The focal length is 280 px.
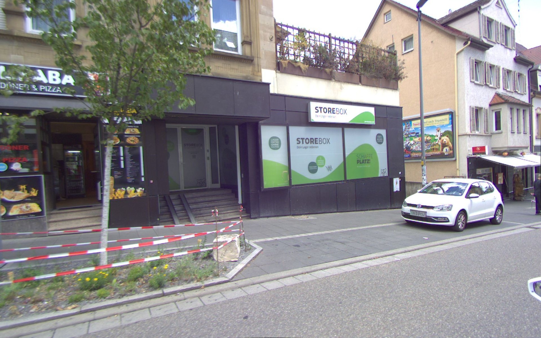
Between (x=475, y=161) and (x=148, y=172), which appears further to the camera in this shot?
(x=475, y=161)

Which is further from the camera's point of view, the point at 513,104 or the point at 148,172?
the point at 513,104

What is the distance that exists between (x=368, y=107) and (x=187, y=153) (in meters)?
7.78

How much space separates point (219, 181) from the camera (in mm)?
11609

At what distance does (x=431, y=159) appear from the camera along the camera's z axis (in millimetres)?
18263

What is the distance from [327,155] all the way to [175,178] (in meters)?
6.06

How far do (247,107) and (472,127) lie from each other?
16532 mm

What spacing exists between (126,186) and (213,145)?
472 cm

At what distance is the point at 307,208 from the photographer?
10305mm

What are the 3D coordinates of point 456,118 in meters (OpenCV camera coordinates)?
(11.16, -3.06, 16.86)

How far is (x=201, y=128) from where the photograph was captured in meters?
11.4

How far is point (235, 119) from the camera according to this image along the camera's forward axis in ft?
30.5

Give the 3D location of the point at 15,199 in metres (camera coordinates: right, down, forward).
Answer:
(-5.73, 0.61, 6.19)

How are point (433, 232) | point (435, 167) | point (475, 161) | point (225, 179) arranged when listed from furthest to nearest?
1. point (435, 167)
2. point (475, 161)
3. point (225, 179)
4. point (433, 232)

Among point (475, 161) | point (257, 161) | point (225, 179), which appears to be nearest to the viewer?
point (257, 161)

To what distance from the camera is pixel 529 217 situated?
1029cm

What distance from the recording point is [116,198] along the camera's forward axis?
23.4ft

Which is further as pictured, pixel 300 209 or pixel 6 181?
pixel 300 209

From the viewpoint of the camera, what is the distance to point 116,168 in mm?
7136

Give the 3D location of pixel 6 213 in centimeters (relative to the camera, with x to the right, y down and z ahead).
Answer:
(-580, 89, 604)

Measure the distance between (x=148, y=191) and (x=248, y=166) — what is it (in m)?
3.12

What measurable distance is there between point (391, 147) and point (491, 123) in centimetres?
1057

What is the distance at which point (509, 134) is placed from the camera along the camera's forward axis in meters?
17.8
